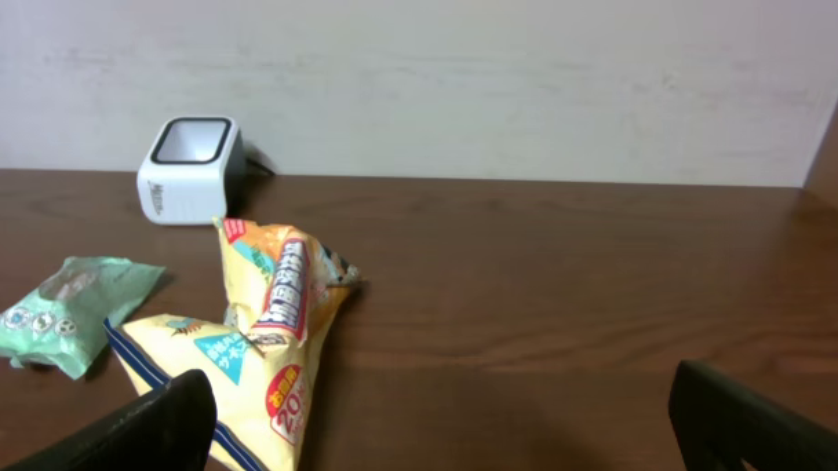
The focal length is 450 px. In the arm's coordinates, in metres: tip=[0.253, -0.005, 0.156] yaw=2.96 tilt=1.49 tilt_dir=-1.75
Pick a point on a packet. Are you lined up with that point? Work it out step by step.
Packet: at (50, 335)
Going straight down, the gripper lands: below the image
Gap right in the image ≈ -0.249 m
Gap up in the image ≈ 0.155 m
Image right, in the arm's axes = (cos(yaw), sin(yaw)) = (cos(2.96), sin(2.96)) = (-0.984, 0.181)
Image up, in the arm's axes = (-sin(yaw), cos(yaw)) = (-0.181, -0.984)
Move = gap right × image right + gap up × image up = -0.249 × (-0.984, 0.181) + 0.155 × (-0.181, -0.984) = (0.217, -0.198) m
Target = tip + move = (0.253, -0.005) + (0.217, -0.198) = (0.470, -0.203) m
Length of the move = √(0.217² + (-0.198)²) = 0.294 m
Lined up (within 0.02 m)? 0.294 ≥ 0.02, so no
